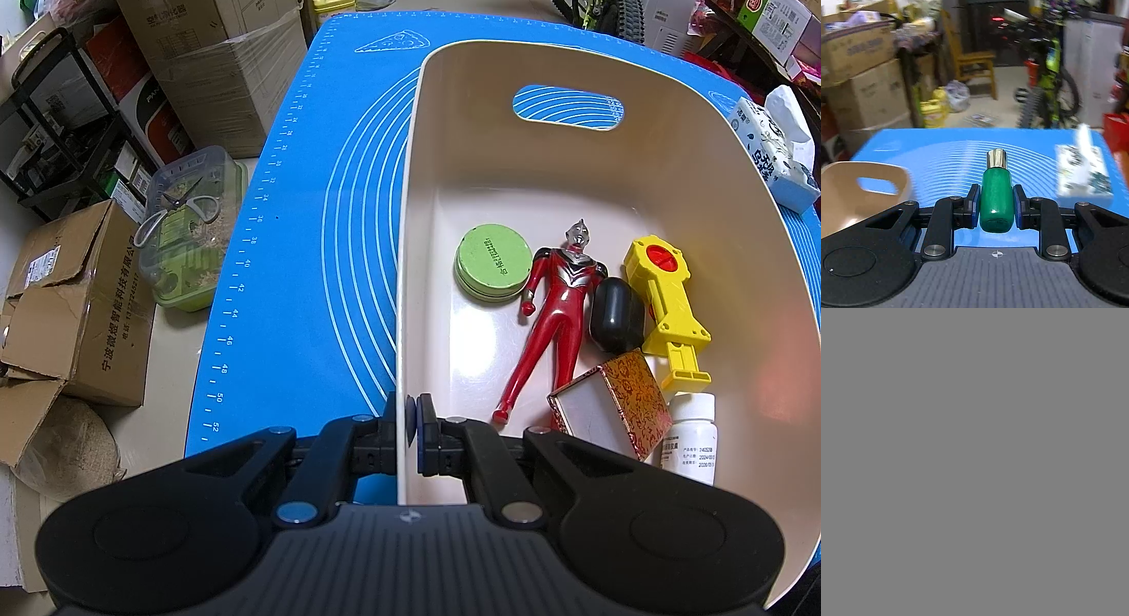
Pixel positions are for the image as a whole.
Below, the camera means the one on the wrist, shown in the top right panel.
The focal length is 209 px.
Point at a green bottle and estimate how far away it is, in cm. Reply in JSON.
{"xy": [997, 197], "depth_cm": 11.6}
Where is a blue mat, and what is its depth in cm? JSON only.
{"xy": [948, 152], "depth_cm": 49.1}
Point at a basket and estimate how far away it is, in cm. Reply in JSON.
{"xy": [832, 197], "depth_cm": 27.4}
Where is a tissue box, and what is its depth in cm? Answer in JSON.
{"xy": [1082, 172], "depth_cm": 28.5}
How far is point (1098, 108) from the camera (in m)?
1.32
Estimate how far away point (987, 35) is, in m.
2.76
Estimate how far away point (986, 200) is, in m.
0.12
